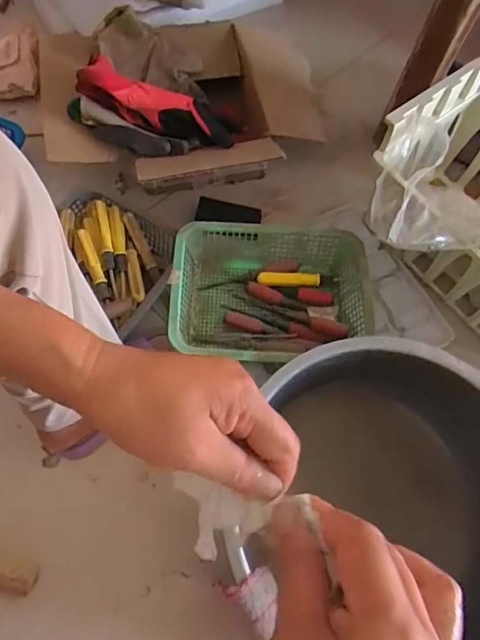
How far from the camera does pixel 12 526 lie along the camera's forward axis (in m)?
0.642

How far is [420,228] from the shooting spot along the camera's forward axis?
2.059 feet

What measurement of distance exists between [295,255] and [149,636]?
57.6 centimetres

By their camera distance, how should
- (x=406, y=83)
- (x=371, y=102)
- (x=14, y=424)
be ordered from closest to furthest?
(x=14, y=424), (x=406, y=83), (x=371, y=102)

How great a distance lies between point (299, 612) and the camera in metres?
0.192

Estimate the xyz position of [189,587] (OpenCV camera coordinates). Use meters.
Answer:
(-0.066, 0.348, 0.610)

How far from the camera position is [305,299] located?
72.6 cm

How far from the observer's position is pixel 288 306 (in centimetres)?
72.8

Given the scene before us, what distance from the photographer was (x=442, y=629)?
0.659ft

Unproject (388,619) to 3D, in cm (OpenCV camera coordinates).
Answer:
(5.4, 10.9, 17.0)

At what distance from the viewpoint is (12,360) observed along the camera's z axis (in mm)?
222

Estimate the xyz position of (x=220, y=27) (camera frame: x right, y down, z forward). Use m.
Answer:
(-0.037, -0.561, 0.897)

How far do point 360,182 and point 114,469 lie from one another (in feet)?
2.073

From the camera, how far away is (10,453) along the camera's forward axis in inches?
26.28

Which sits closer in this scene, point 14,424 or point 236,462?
point 236,462

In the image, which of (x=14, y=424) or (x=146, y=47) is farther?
(x=146, y=47)

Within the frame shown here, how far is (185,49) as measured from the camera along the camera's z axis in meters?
0.890

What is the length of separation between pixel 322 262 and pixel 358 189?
0.170 m

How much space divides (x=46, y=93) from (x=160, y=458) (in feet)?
2.853

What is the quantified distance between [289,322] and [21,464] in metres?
0.437

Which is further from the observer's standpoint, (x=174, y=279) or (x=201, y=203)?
(x=201, y=203)

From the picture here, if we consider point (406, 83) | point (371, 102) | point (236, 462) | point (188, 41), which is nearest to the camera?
point (236, 462)

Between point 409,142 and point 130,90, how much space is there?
420 millimetres
